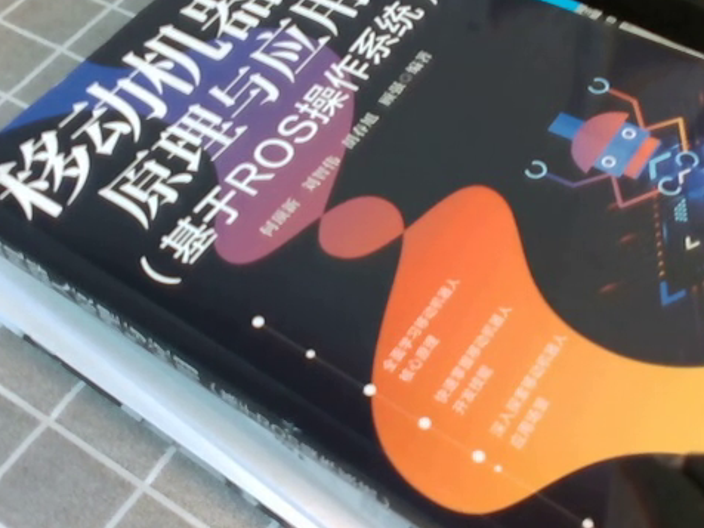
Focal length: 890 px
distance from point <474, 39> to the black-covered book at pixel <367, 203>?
2.9 inches.
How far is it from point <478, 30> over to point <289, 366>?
5.3 inches.
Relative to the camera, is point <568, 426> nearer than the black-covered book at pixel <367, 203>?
Yes.
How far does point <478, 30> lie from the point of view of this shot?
11.8 inches.
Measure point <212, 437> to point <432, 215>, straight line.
3.7 inches.
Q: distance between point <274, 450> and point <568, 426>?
3.5 inches.
